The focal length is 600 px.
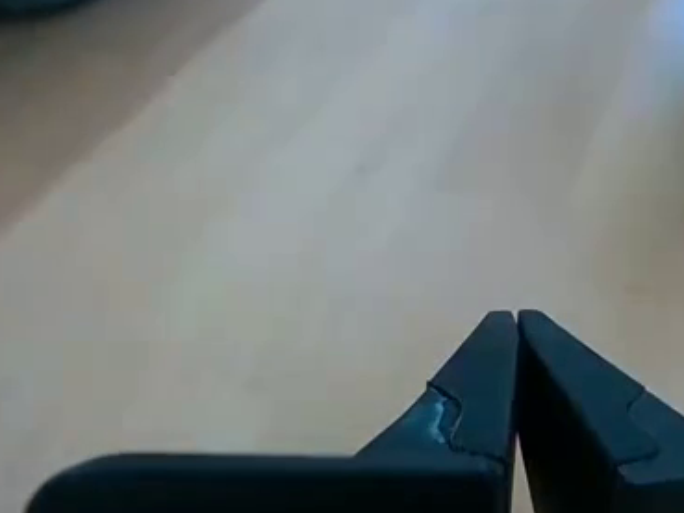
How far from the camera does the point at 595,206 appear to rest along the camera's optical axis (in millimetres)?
209

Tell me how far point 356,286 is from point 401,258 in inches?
0.69

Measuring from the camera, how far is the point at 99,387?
0.168 m

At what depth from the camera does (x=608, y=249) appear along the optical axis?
0.659ft

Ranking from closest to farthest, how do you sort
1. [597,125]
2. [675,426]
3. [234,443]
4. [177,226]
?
[675,426], [234,443], [177,226], [597,125]

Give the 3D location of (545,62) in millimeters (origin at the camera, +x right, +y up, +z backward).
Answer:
(86, 83, -242)

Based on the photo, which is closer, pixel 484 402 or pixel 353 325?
pixel 484 402

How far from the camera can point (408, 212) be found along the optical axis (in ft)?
0.660

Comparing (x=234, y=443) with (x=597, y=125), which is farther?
(x=597, y=125)

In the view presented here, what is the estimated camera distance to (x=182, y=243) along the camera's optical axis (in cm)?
18.9

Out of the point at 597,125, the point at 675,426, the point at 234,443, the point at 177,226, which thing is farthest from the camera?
the point at 597,125

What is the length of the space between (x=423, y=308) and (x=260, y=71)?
107 millimetres

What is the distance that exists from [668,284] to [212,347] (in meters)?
0.152

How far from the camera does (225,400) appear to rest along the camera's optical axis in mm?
168

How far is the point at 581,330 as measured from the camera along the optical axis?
186 millimetres

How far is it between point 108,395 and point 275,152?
0.090 m

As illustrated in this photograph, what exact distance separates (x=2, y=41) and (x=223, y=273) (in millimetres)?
115

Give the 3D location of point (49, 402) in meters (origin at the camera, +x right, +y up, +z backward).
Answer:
(-0.072, -0.037, -0.165)

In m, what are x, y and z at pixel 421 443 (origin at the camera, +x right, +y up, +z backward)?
(0.008, -0.019, -0.061)

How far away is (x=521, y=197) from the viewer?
8.21 inches

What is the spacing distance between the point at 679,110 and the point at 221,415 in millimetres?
216

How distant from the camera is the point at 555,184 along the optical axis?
0.212 m

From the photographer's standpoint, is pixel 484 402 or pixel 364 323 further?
pixel 364 323
